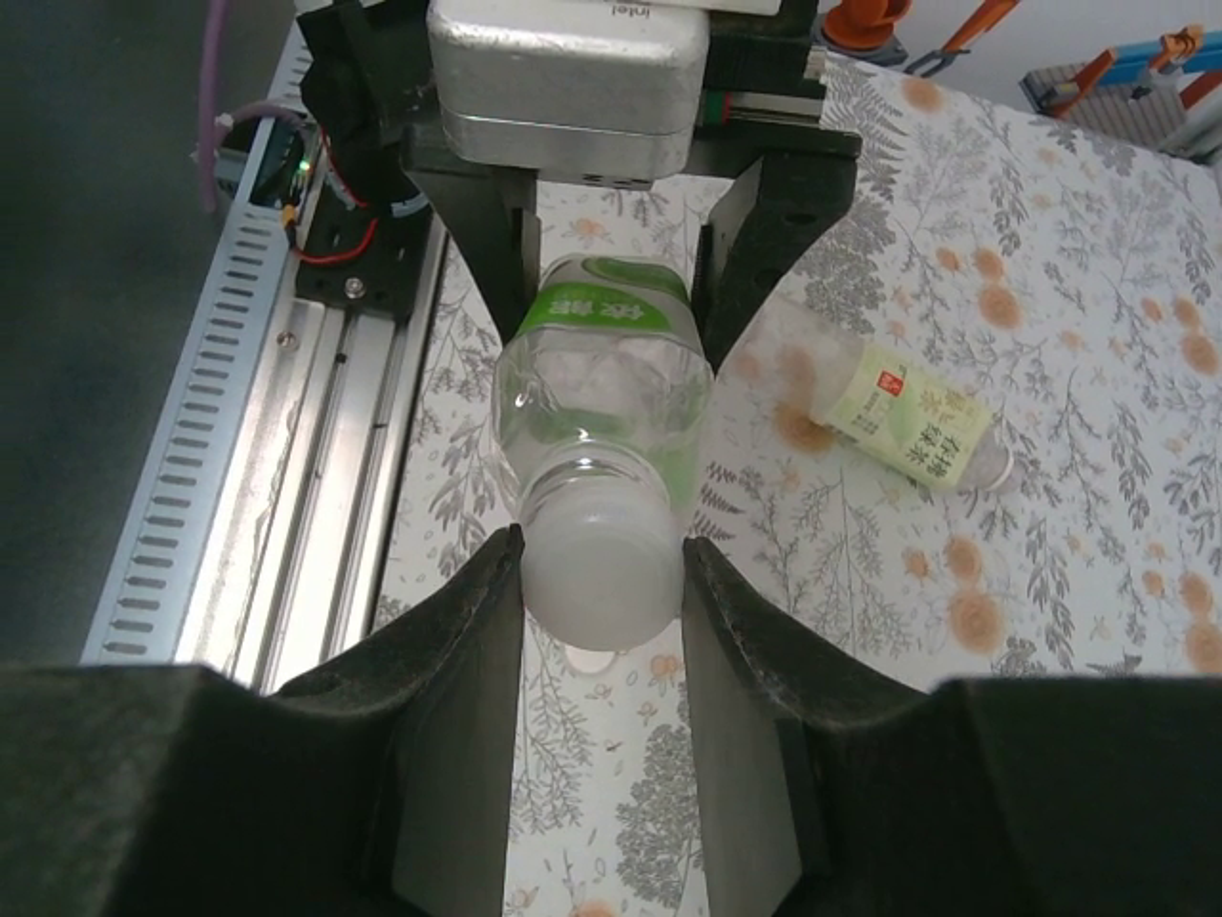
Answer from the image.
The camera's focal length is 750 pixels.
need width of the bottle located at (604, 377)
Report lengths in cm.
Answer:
5.1 cm
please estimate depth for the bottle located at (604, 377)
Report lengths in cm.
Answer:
18.2 cm
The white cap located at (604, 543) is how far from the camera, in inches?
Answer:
5.5 in
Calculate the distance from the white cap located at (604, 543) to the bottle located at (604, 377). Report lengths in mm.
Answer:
55 mm
